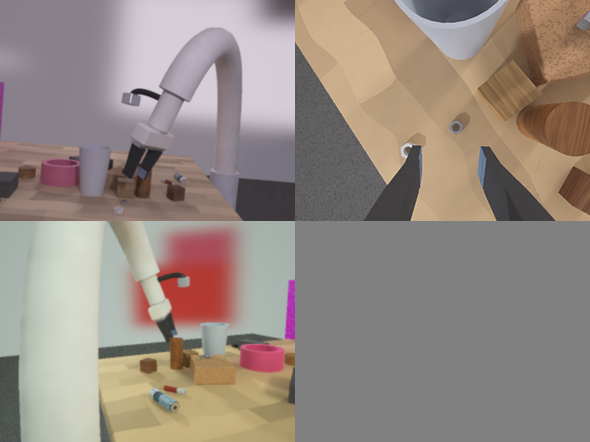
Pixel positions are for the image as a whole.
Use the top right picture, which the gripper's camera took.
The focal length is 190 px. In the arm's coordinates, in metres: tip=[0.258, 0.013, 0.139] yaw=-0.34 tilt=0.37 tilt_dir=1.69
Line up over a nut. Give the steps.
Nut: pixel (452, 129)
Going straight down, the gripper lands at: (456, 144)
Offset right in the image ~ -0.004 m
Offset up in the image ~ 0.018 m
Image right, in the arm's axes = (cos(yaw), sin(yaw)) = (cos(-0.34), sin(-0.34)) = (0.943, -0.333)
Image up, in the arm's axes = (-sin(yaw), cos(yaw)) = (0.333, 0.943)
Move = offset right * image right + offset up * image up = -0.004 * (0.943, -0.333) + 0.018 * (0.333, 0.943) = (0.002, 0.018) m
Target = tip + move = (0.258, 0.013) + (0.002, 0.018) = (0.260, 0.031) m
Length of the move = sqrt(0.002**2 + 0.018**2) = 0.018 m
Lined up before the move (within 0.02 m)? 0.018 < 0.02, so yes
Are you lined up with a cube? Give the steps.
Cube: pixel (508, 91)
Going straight down, the gripper lands at: (456, 144)
Offset right in the image ~ 0.046 m
Offset up in the image ~ 0.054 m
Image right, in the arm's axes = (cos(yaw), sin(yaw)) = (cos(-0.34), sin(-0.34)) = (0.943, -0.333)
Image up, in the arm's axes = (-sin(yaw), cos(yaw)) = (0.333, 0.943)
Move = offset right * image right + offset up * image up = 0.046 * (0.943, -0.333) + 0.054 * (0.333, 0.943) = (0.061, 0.036) m
Target = tip + move = (0.258, 0.013) + (0.061, 0.036) = (0.319, 0.049) m
Length of the move = sqrt(0.061**2 + 0.036**2) = 0.071 m
Lined up (within 0.02 m)? 0.071 >= 0.02, so no
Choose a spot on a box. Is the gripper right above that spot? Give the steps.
Box: pixel (572, 44)
Going straight down, the gripper lands at: (456, 144)
Offset right in the image ~ 0.094 m
Offset up in the image ~ 0.093 m
Image right, in the arm's axes = (cos(yaw), sin(yaw)) = (cos(-0.34), sin(-0.34)) = (0.943, -0.333)
Image up, in the arm's axes = (-sin(yaw), cos(yaw)) = (0.333, 0.943)
Move = offset right * image right + offset up * image up = 0.094 * (0.943, -0.333) + 0.093 * (0.333, 0.943) = (0.120, 0.056) m
Target = tip + move = (0.258, 0.013) + (0.120, 0.056) = (0.378, 0.069) m
Length of the move = sqrt(0.120**2 + 0.056**2) = 0.132 m
Lined up (within 0.02 m)? 0.132 >= 0.02, so no
